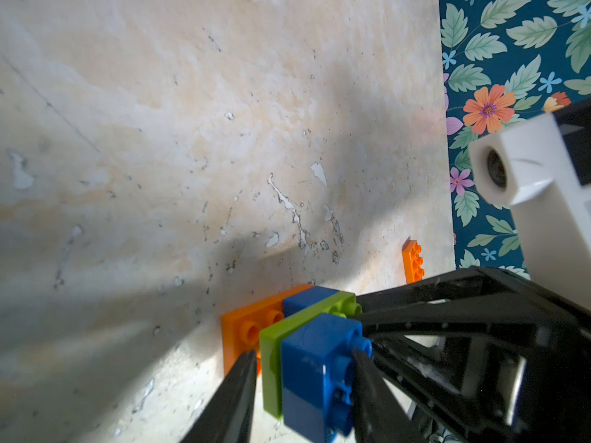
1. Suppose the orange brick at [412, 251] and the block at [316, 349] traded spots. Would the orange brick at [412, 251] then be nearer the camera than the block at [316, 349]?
yes
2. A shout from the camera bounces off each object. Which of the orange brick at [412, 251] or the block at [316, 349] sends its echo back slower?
the orange brick
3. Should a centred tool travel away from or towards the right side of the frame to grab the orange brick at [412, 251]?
towards
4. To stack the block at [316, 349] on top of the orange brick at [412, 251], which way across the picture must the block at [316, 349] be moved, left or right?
right
